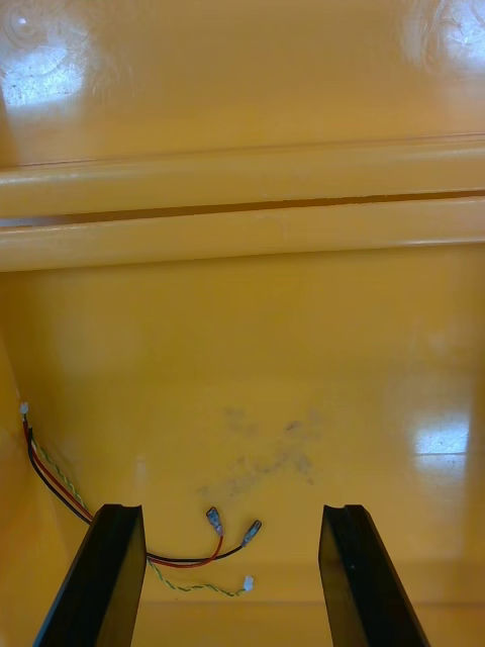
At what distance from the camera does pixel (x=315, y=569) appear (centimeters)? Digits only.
27.6

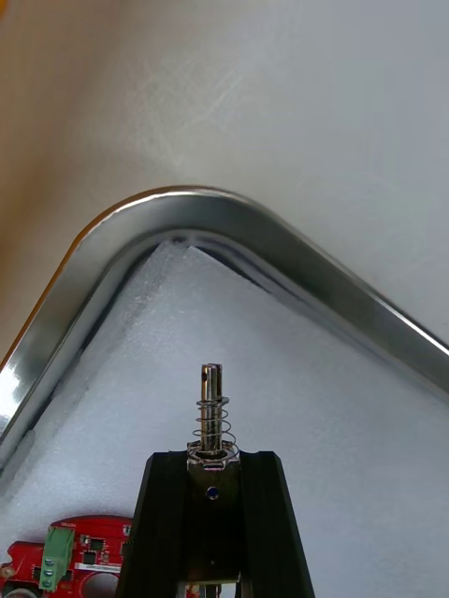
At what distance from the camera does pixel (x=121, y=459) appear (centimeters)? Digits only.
15.3

